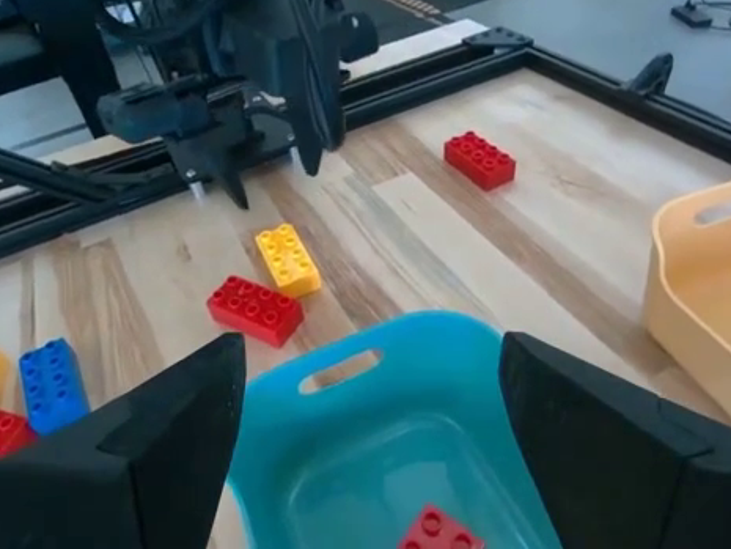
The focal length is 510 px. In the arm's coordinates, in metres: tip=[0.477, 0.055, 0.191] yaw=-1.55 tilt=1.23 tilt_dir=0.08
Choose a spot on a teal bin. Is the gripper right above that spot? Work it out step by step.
Teal bin: pixel (381, 445)
Spot straight below the gripper: below the picture
Error right in the picture: about -0.010 m
Error up in the picture: about 0.083 m
Picture right, in the arm's axes = (cos(yaw), sin(yaw)) = (cos(-1.55), sin(-1.55)) = (0.021, -1.000)
Picture up, in the arm's axes = (-sin(yaw), cos(yaw)) = (1.000, 0.021)
Move = error right * picture right + error up * picture up = -0.010 * (0.021, -1.000) + 0.083 * (1.000, 0.021) = (0.083, 0.012) m
Goal = tip + move = (0.477, 0.055) + (0.083, 0.012) = (0.560, 0.067) m
Length of the move = sqrt(0.083^2 + 0.012^2) = 0.084 m
Lined up (within 0.02 m)? 0.084 >= 0.02, so no
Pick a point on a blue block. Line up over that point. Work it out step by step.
Blue block: pixel (57, 405)
Spot straight below the gripper: below the picture
Error right in the picture: about -0.211 m
Error up in the picture: about 0.116 m
Picture right, in the arm's axes = (cos(yaw), sin(yaw)) = (cos(-1.55), sin(-1.55)) = (0.021, -1.000)
Picture up, in the arm's axes = (-sin(yaw), cos(yaw)) = (1.000, 0.021)
Move = error right * picture right + error up * picture up = -0.211 * (0.021, -1.000) + 0.116 * (1.000, 0.021) = (0.112, 0.213) m
Goal = tip + move = (0.477, 0.055) + (0.112, 0.213) = (0.589, 0.268) m
Length of the move = sqrt(0.112^2 + 0.213^2) = 0.241 m
Lined up to begin with (within 0.02 m)? 0.241 >= 0.02, so no
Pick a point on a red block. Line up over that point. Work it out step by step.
Red block: pixel (249, 307)
Spot straight below the gripper: below the picture
Error right in the picture: about -0.093 m
Error up in the picture: about 0.185 m
Picture right, in the arm's axes = (cos(yaw), sin(yaw)) = (cos(-1.55), sin(-1.55)) = (0.021, -1.000)
Picture up, in the arm's axes = (-sin(yaw), cos(yaw)) = (1.000, 0.021)
Move = error right * picture right + error up * picture up = -0.093 * (0.021, -1.000) + 0.185 * (1.000, 0.021) = (0.183, 0.097) m
Goal = tip + move = (0.477, 0.055) + (0.183, 0.097) = (0.660, 0.152) m
Length of the move = sqrt(0.183^2 + 0.097^2) = 0.207 m
Lined up to begin with (within 0.02 m)? 0.207 >= 0.02, so no
